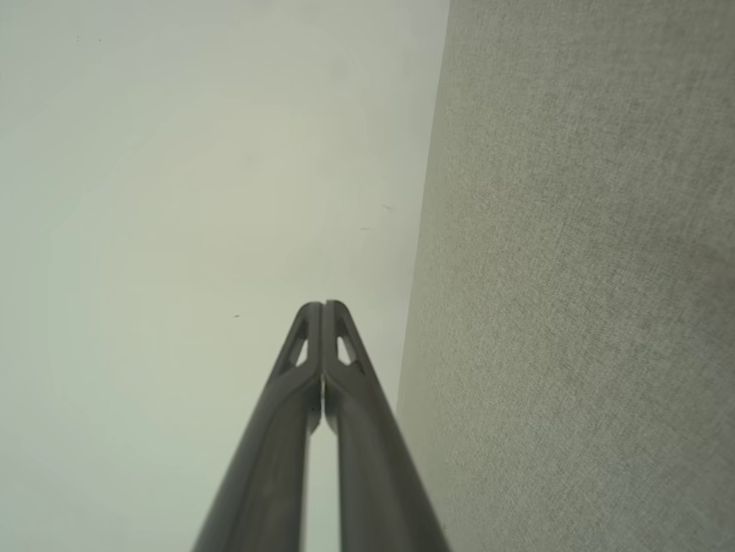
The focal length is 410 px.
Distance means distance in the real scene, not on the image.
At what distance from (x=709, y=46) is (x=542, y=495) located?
0.657 feet

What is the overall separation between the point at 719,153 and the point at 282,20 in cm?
46.8

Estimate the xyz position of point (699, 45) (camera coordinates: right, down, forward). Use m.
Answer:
(0.107, -0.074, 0.137)

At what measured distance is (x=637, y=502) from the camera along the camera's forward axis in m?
0.154

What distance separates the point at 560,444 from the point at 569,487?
0.064 ft

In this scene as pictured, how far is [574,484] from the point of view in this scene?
0.186 m

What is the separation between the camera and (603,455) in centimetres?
17.1

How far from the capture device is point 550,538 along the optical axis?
20.0cm

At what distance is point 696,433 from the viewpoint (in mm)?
134

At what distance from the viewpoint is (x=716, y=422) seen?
0.421 feet

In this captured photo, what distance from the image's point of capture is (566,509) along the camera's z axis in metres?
0.191

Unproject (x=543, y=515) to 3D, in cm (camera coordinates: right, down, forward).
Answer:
(9.2, 12.4, 20.6)

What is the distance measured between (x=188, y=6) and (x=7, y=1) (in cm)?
19.3

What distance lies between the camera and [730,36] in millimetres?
127

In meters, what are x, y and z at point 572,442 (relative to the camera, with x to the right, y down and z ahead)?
(0.095, 0.078, 0.189)

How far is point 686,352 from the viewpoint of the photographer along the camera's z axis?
139 millimetres

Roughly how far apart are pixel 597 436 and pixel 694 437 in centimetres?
4.4

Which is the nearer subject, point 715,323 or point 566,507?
point 715,323

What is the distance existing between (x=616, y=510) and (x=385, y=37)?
506mm
